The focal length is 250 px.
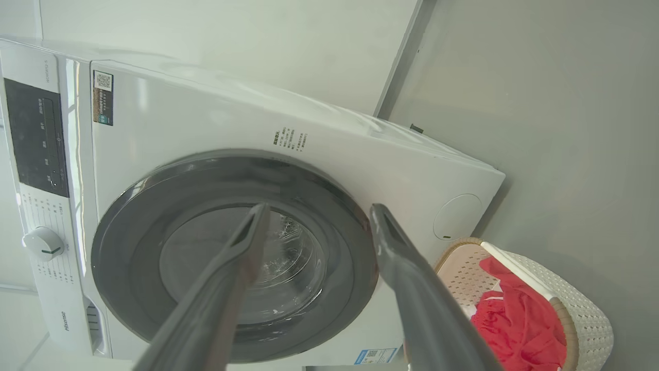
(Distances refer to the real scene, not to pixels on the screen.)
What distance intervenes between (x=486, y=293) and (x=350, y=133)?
15.67 inches

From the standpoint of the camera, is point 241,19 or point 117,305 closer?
point 117,305

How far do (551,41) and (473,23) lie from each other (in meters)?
0.288

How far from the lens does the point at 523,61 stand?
0.523 meters

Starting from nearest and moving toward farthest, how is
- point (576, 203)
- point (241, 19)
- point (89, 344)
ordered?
point (576, 203) < point (89, 344) < point (241, 19)

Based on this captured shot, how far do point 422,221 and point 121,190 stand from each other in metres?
0.516

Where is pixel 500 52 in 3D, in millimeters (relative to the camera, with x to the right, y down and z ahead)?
(402, -363, 583)

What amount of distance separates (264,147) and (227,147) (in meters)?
0.053

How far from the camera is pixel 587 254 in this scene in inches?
14.48

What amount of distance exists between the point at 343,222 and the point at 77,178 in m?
0.428

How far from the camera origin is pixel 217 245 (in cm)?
45.8

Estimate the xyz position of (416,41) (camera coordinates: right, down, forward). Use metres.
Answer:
(0.324, -0.615, 0.934)

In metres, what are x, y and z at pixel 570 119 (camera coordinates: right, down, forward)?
(0.412, -0.149, 0.420)

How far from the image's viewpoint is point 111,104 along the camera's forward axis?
32.4cm

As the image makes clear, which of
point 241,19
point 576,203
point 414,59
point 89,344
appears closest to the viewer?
point 576,203

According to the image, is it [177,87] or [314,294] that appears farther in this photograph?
[314,294]

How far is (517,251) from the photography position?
0.473 metres

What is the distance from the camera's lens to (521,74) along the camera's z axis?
0.524 m

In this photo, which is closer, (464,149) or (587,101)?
(587,101)

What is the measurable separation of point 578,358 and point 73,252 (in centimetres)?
75.5

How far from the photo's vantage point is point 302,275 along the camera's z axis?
1.802ft

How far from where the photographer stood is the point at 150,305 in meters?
0.461

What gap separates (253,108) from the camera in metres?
0.362
